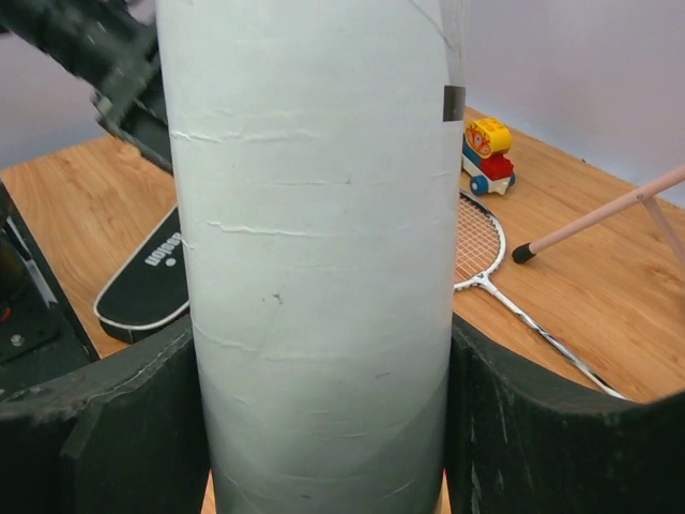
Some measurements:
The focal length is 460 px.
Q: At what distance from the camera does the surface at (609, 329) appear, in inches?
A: 19.2 inches
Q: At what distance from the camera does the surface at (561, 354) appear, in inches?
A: 18.2 inches
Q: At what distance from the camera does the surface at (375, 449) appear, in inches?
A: 3.5 inches
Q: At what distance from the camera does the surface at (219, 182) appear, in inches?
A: 3.0 inches
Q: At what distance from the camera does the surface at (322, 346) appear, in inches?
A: 3.1 inches
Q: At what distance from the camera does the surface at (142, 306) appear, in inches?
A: 18.6 inches
